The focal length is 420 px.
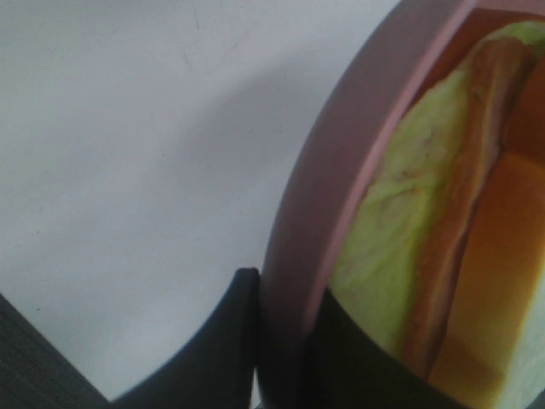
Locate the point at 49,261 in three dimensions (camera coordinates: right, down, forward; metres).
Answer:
(-0.134, 0.044, 0.259)

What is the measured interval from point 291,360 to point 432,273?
0.166 ft

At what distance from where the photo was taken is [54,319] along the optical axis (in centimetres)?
26.9

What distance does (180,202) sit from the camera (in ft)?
0.988

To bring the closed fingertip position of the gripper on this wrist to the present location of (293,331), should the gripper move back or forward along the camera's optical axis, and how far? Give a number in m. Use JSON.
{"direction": "back", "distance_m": 0.034}

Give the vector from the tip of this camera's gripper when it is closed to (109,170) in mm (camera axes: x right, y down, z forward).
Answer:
(-102, -42, 146)

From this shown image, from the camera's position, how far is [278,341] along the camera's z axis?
88mm

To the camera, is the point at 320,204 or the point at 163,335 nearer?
the point at 320,204

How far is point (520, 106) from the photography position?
0.107 metres

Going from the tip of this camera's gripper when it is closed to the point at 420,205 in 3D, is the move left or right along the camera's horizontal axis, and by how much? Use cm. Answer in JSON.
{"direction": "right", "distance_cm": 3.8}

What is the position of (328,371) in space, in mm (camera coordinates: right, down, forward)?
(9, 30, 70)

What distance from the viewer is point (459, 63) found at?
0.105 metres

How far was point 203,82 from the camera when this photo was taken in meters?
0.291

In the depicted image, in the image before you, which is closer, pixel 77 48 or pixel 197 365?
pixel 197 365

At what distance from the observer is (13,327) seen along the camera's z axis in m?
0.254

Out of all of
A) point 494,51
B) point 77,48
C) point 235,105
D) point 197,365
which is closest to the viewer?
point 197,365

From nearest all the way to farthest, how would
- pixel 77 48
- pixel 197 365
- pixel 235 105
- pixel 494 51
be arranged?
pixel 197 365 → pixel 494 51 → pixel 77 48 → pixel 235 105

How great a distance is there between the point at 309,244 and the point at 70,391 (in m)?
0.275

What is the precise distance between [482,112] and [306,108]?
25.2 centimetres

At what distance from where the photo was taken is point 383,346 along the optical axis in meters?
0.125

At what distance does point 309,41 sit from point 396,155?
0.255 meters

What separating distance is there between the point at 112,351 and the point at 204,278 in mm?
80

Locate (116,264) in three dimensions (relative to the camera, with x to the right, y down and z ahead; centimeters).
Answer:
(-10.4, 5.1, 28.5)

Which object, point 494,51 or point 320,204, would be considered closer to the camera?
point 320,204

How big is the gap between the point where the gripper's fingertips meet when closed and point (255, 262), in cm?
24.1

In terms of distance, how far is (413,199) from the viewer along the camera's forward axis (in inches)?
4.37

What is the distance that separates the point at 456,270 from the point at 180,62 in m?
0.221
